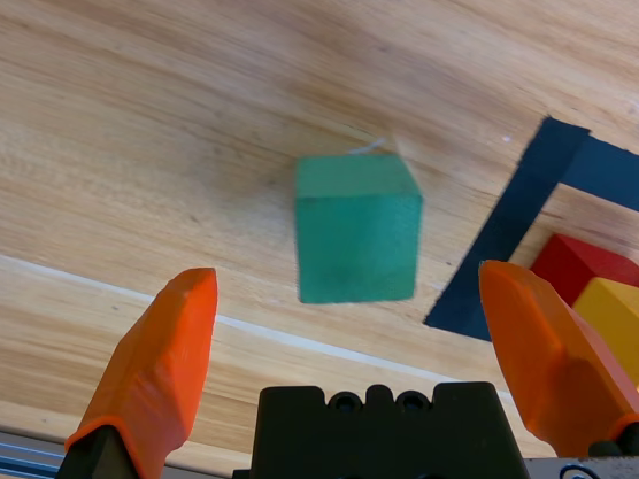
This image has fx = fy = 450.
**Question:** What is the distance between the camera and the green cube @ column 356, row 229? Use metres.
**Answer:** approximately 0.143 meters

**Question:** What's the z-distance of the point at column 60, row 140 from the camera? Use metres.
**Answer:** approximately 0.169 meters

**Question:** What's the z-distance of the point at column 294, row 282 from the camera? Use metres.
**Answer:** approximately 0.200 meters

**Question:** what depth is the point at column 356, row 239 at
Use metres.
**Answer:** approximately 0.145 meters

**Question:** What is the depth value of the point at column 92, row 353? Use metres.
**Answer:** approximately 0.217 meters

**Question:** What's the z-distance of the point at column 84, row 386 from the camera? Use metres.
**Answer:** approximately 0.227 meters

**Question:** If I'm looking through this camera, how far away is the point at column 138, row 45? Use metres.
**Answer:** approximately 0.154 meters

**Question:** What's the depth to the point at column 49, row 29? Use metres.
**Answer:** approximately 0.152 meters

